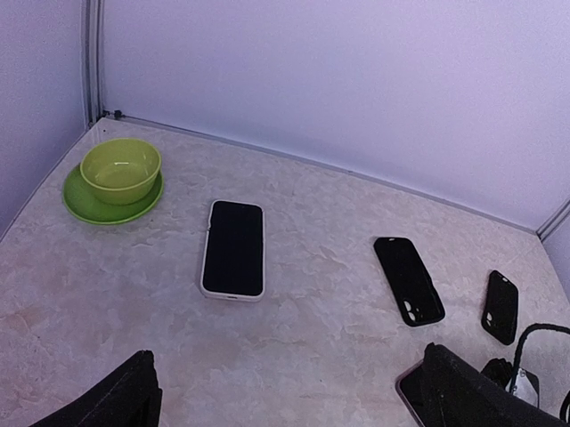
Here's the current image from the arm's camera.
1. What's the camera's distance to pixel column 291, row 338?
In this image, the depth of pixel column 291, row 338 is roughly 33.6 centimetres.
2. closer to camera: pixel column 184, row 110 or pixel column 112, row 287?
Between pixel column 112, row 287 and pixel column 184, row 110, the nearer to the camera turns out to be pixel column 112, row 287.
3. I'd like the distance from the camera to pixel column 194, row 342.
Looking through the camera, pixel column 194, row 342 is about 30.3 centimetres away.
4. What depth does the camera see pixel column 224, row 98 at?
The distance from the camera to pixel column 224, row 98 is 53.9 centimetres.
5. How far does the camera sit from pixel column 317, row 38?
From the lens, pixel column 317, row 38 is about 45.6 centimetres away.
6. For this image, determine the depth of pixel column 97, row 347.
From where the picture was taken, pixel column 97, row 347 is about 26.3 centimetres away.
